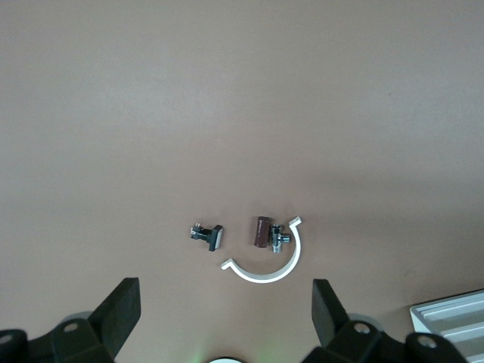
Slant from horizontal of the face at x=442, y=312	34 deg
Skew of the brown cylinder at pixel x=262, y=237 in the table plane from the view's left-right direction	82 deg
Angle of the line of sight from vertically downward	10 deg
